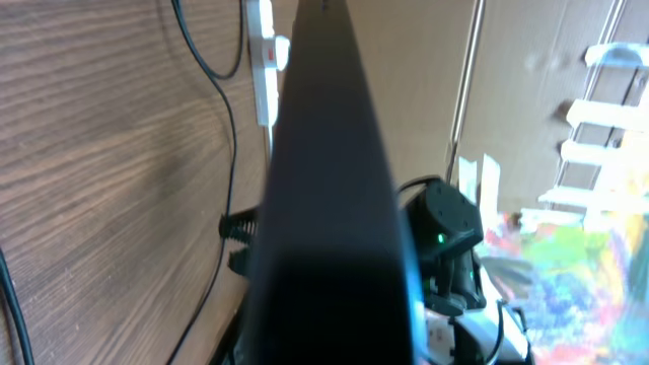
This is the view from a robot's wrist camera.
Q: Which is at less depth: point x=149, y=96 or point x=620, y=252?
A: point x=149, y=96
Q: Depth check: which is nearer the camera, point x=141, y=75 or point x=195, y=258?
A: point x=141, y=75
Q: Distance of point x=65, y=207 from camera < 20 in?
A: yes
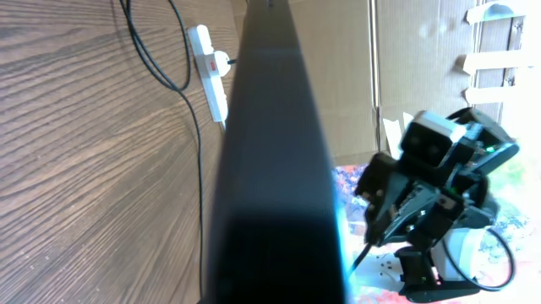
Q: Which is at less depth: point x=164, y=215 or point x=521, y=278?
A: point x=164, y=215
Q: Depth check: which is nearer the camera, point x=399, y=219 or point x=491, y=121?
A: point x=399, y=219
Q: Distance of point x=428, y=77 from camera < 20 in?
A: no
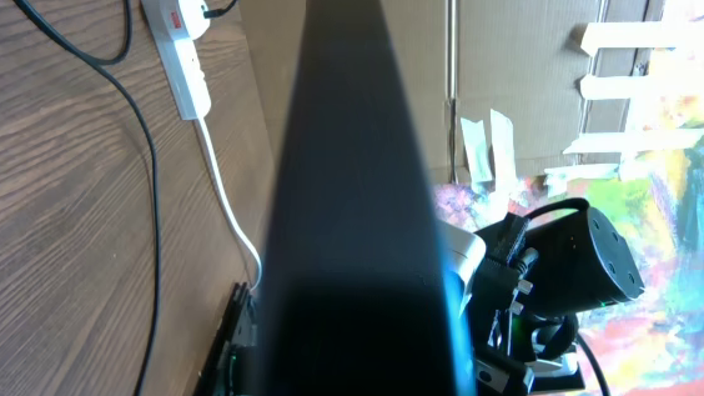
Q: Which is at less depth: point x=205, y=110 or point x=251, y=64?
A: point x=205, y=110
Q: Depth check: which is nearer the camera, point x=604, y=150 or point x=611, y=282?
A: point x=611, y=282
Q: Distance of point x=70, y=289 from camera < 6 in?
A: no
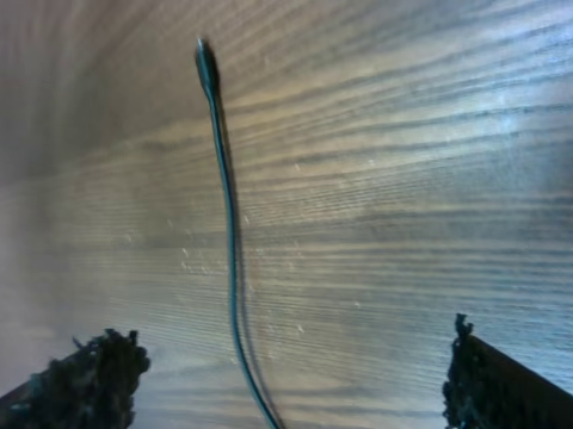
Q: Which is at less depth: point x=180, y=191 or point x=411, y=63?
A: point x=411, y=63
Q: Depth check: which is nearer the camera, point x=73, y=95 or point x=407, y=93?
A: point x=407, y=93
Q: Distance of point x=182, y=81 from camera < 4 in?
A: no
